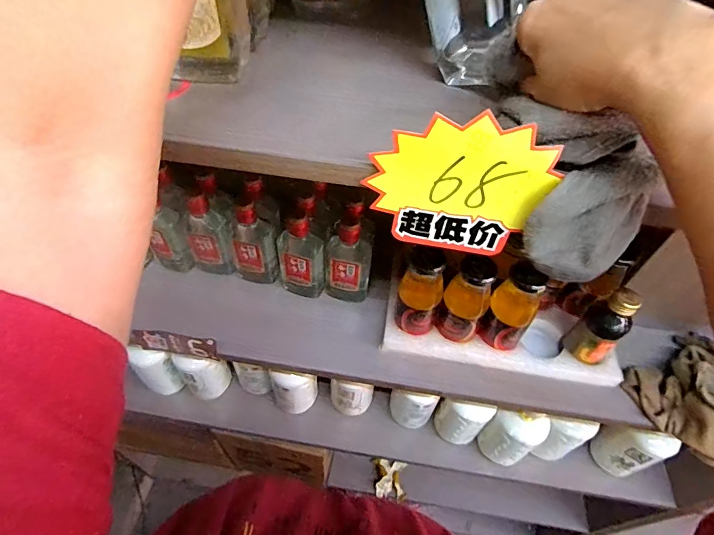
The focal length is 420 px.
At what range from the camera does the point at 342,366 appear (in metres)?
0.558

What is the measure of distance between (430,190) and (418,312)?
0.252 metres

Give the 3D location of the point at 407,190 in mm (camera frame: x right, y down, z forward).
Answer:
(34, -52, 281)

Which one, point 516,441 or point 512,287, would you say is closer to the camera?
point 512,287

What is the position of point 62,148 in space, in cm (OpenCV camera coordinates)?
(-10.7, -4.3, 15.0)

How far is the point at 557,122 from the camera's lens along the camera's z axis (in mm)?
263

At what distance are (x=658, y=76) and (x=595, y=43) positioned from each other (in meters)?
0.038

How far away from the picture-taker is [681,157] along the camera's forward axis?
0.665ft

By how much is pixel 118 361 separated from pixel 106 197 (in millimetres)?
67

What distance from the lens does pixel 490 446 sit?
743mm

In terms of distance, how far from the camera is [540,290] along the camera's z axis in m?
0.448

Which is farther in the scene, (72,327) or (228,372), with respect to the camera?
(228,372)

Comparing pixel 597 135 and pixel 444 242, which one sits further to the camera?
pixel 444 242

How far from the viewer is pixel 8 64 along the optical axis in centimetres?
13.1

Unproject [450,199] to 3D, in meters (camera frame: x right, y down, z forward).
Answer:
(0.063, -0.046, 0.281)

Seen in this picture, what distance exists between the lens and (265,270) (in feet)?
1.899

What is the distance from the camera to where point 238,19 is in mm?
316

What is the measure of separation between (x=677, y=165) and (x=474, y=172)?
0.100m

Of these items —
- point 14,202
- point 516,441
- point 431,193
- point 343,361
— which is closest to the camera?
point 14,202

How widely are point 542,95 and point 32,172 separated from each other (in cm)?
26.6

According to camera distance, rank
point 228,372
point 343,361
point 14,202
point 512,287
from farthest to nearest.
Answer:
1. point 228,372
2. point 343,361
3. point 512,287
4. point 14,202

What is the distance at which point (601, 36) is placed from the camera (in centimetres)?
21.9

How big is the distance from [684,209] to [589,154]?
0.069 m
